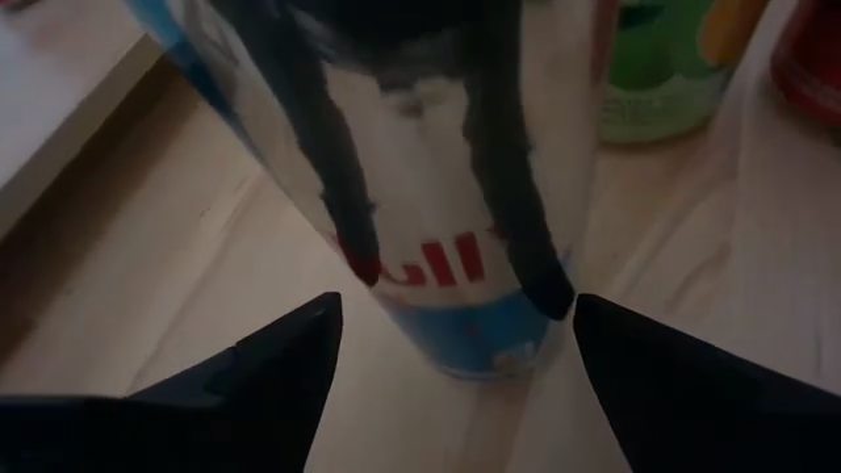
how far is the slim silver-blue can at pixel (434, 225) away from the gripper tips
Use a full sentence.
From the end effector fingertips to the slim silver-blue can at pixel (434, 225) it is 5.0 cm.
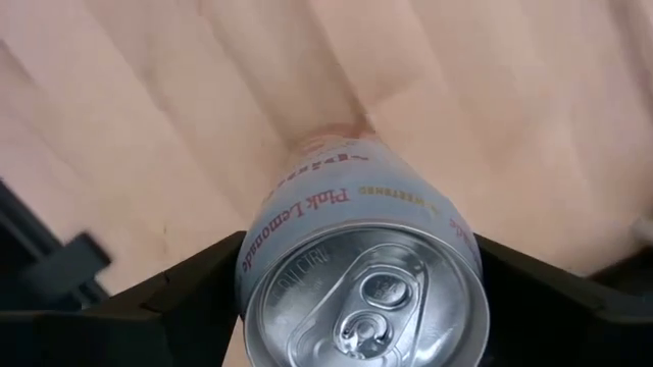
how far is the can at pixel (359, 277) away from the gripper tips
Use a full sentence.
From the end effector fingertips to the can at pixel (359, 277) it is 3.4 cm.
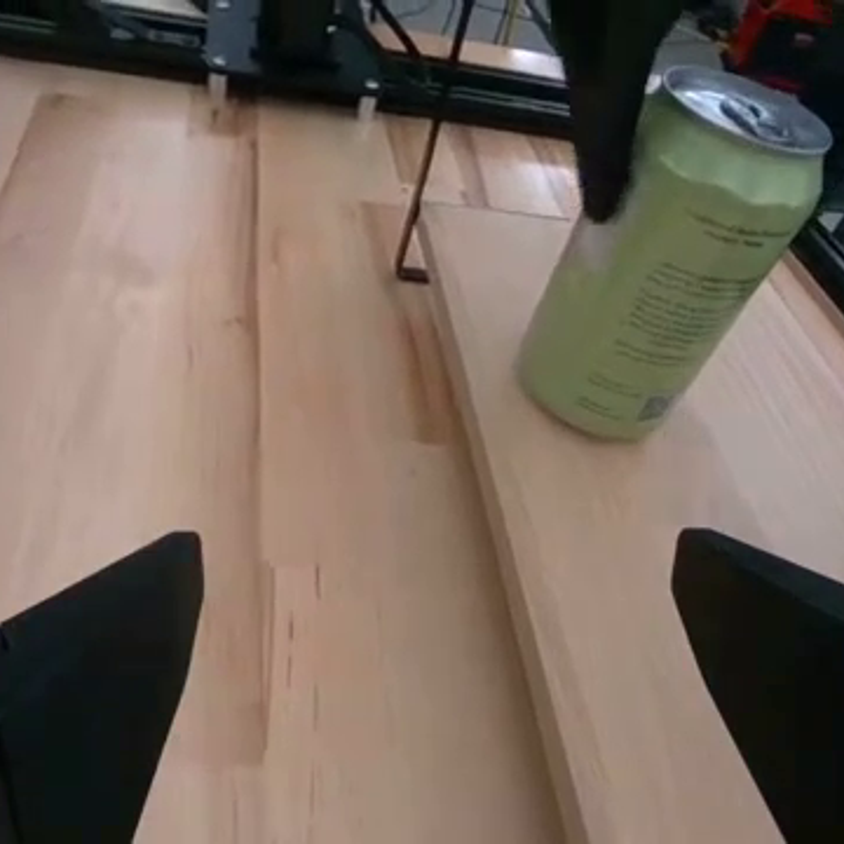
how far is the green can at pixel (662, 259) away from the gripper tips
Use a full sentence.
From the end effector fingertips to the green can at pixel (662, 259) it is 16.9 cm.
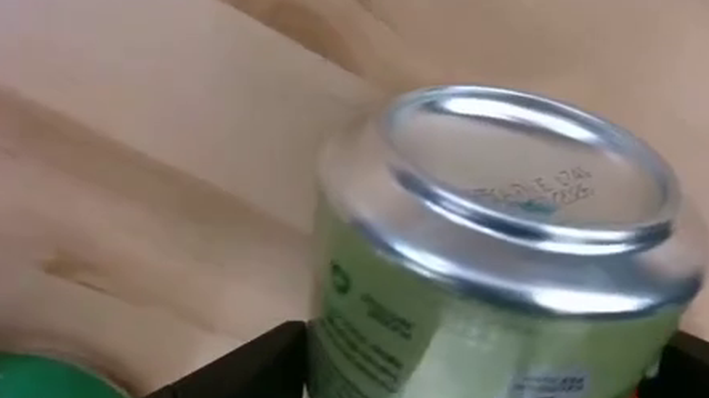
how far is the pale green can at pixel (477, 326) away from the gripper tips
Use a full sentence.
From the end effector fingertips to the pale green can at pixel (477, 326) it is 3.1 cm.
